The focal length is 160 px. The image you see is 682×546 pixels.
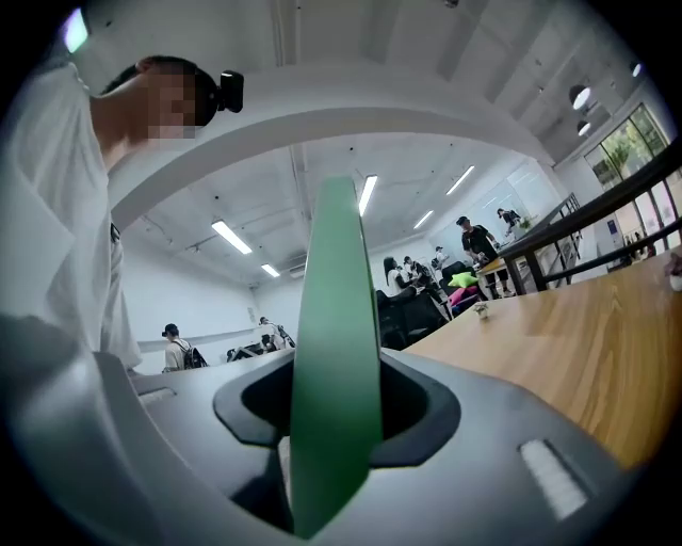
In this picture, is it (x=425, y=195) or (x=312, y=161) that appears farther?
(x=425, y=195)

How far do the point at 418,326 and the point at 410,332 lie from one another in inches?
15.57

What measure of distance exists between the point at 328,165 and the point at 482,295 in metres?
3.24

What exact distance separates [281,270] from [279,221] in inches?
96.83

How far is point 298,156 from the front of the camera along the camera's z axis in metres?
2.17

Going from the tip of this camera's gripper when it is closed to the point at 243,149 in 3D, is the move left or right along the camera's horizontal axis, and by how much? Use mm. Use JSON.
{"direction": "left", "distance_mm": 580}

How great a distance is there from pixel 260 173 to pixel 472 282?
340.3cm

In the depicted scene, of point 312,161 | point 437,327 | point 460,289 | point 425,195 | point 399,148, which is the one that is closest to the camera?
point 437,327

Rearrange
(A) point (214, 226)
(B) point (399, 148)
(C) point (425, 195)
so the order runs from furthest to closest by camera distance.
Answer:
(C) point (425, 195)
(B) point (399, 148)
(A) point (214, 226)

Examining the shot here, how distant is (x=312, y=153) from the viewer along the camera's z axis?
2.40 metres

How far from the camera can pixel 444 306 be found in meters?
1.66

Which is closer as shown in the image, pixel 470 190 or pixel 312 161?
pixel 312 161

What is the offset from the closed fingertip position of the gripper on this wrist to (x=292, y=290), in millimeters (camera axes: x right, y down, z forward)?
(-1664, 708, 5385)

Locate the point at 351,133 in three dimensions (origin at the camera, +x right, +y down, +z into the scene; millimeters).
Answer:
(79, -954, 933)

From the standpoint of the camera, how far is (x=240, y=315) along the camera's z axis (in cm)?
415.7

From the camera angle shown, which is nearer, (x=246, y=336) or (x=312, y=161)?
(x=312, y=161)

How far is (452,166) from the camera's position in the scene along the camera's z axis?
3874mm

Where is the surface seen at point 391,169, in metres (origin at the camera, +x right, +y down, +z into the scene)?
(1.250, -2.421, 3.419)

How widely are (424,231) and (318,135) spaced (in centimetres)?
672.5

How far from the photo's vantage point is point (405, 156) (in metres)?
3.15

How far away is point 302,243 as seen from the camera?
15.780ft

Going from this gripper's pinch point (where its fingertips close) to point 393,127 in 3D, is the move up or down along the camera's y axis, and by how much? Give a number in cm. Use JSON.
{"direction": "up", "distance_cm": 114.1}

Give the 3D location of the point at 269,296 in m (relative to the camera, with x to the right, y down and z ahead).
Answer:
(-2.497, 0.987, 5.337)

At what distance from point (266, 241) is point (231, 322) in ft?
7.68

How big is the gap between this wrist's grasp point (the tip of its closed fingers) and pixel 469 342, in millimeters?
728

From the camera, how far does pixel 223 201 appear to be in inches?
89.80

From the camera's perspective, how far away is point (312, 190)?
321.9 cm
